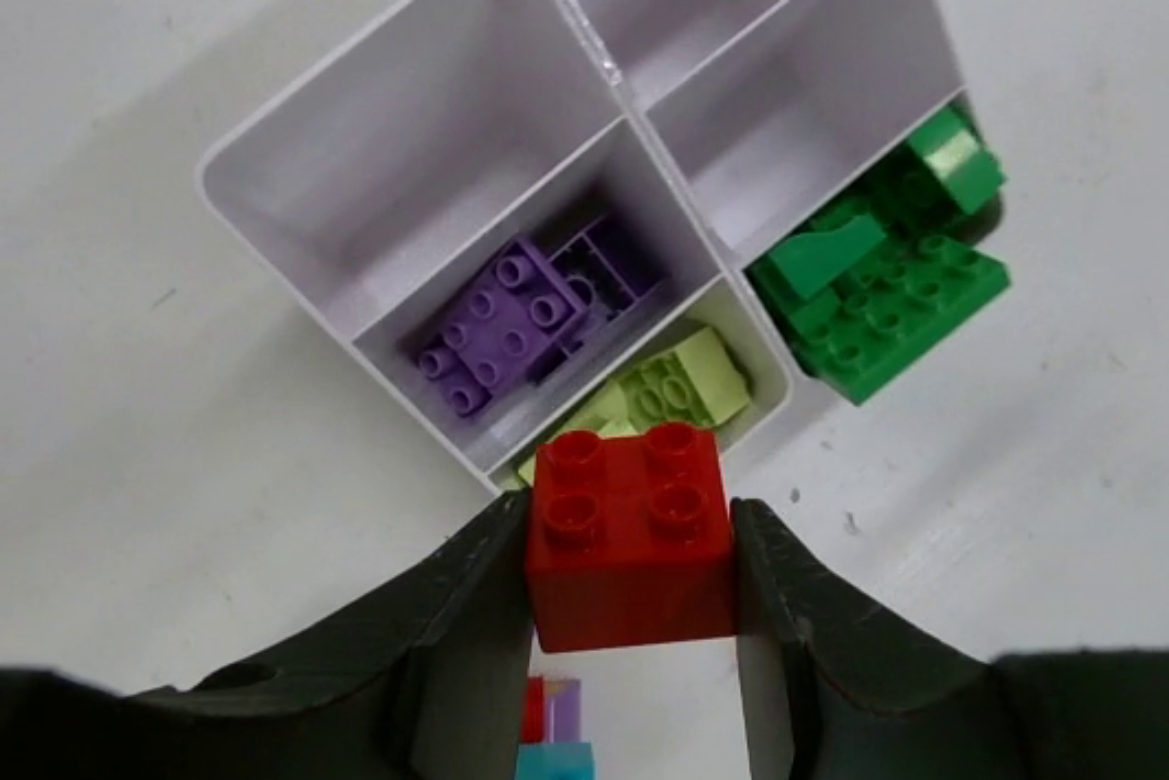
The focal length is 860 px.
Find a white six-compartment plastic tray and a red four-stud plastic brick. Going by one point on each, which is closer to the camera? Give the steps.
White six-compartment plastic tray: pixel (510, 88), depth ≈ 28.4 cm
Red four-stud plastic brick: pixel (631, 530), depth ≈ 13.2 cm
Depths: 13.2 < 28.4
Answer: red four-stud plastic brick
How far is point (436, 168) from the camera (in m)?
0.315
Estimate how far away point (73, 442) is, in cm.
31.2
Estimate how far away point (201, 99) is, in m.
0.310
